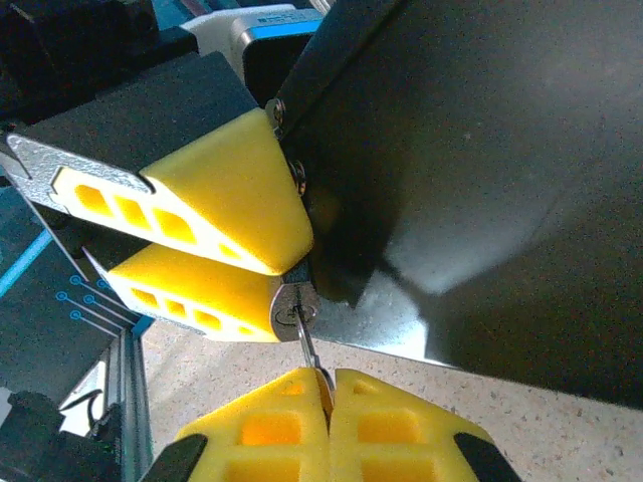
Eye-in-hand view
Would you say point (172, 235) or point (121, 270) is farther from the camera?
(a) point (172, 235)
(b) point (121, 270)
(b) point (121, 270)
Would you say point (225, 396) or point (267, 221) is farther from the camera?
(a) point (267, 221)
(b) point (225, 396)
(b) point (225, 396)
I need the actual distance from point (98, 143) to point (267, 221), not the on-screen one.
(a) 4.2 cm
(b) 32.8 cm
(c) 8.4 cm
(d) 16.6 cm
(a) 4.2 cm
Tell me the distance from the viewpoint to point (432, 243).
(a) 41.2 cm
(b) 19.0 cm
(c) 8.7 cm
(c) 8.7 cm
What's the depth to point (256, 156)?
(a) 6.5 cm
(b) 19.5 cm
(c) 9.4 cm
(d) 13.5 cm
(c) 9.4 cm
What's the depth of point (98, 143) in this frame?
(a) 19.6 cm
(b) 8.9 cm
(c) 42.8 cm
(d) 4.1 cm
(b) 8.9 cm
